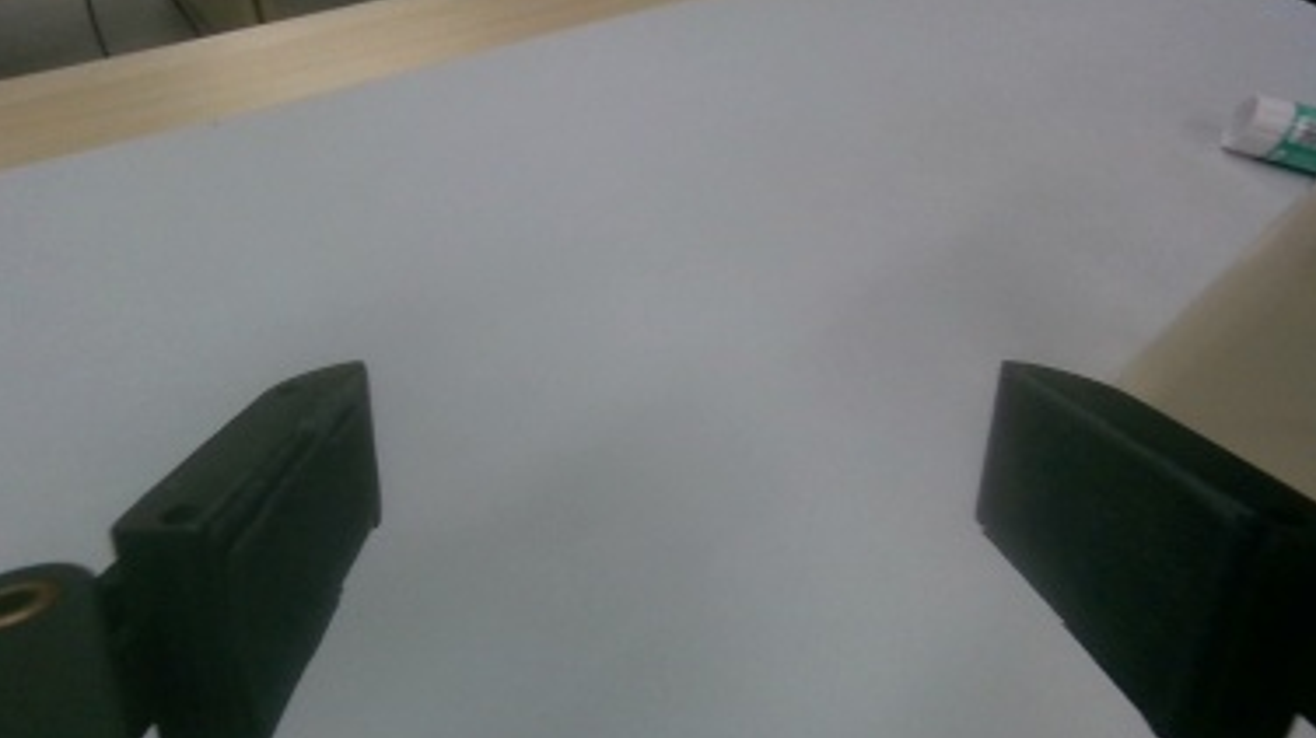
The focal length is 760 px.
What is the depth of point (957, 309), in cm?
27.0
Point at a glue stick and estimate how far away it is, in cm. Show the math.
Pixel: (1286, 131)
Opposite edges: (1277, 163), (1292, 102)
Size in pixels = sqrt((1292 - 1277)**2 + (163 - 102)**2) = 63 px
True size ~ 2.6 cm
Depth = focal length * true size / size in pixels = 760 * 2.6 / 63 = 31.4 cm
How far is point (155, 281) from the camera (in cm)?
24.3
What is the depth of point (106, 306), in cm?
23.5
